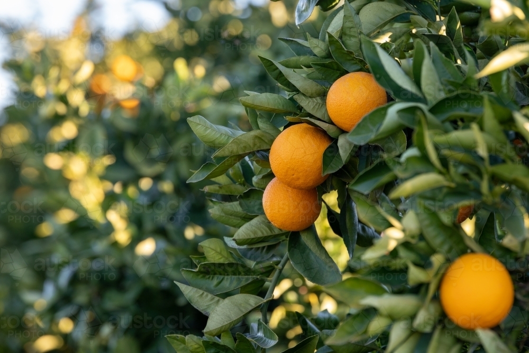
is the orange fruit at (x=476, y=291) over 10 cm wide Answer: no
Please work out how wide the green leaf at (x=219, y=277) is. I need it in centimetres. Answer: approx. 4 cm
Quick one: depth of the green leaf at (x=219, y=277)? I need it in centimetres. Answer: approx. 97 cm
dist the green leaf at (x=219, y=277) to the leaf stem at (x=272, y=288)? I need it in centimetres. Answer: approx. 7 cm
